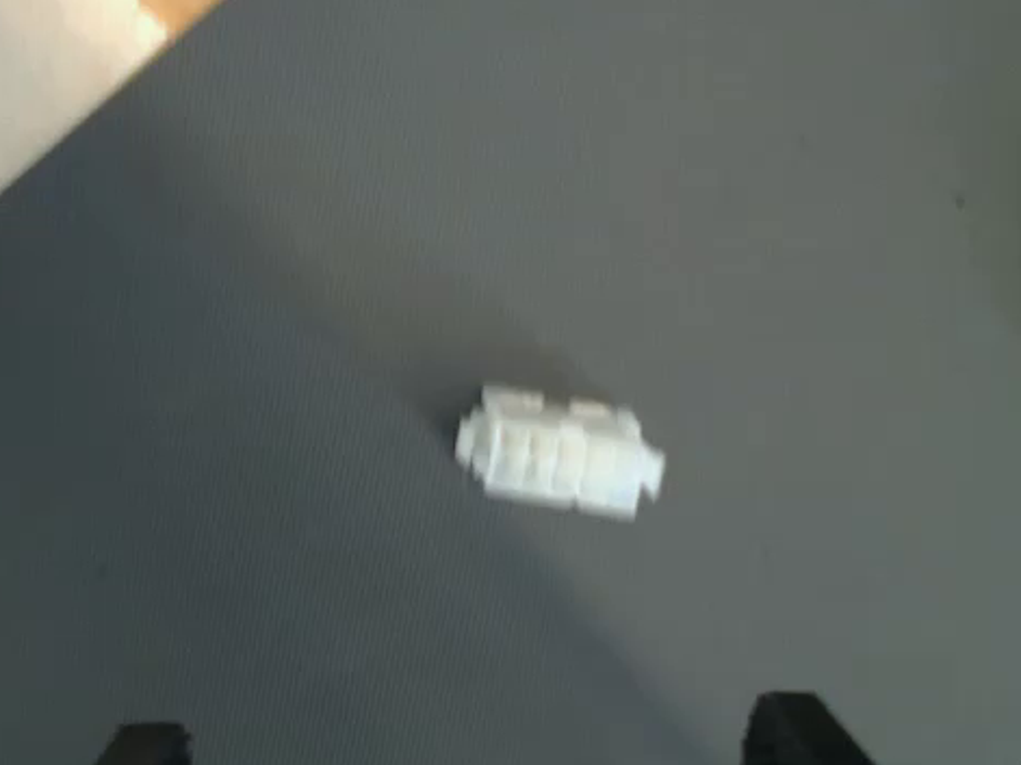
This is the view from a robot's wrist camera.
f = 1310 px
Prompt: Estimate depth: the small blocky white terminal located at <582, 456>.
Response: about 19.3 cm

Prompt: How long would the small blocky white terminal located at <582, 456> be if I held it up to a ruler?
Response: about 3.1 cm

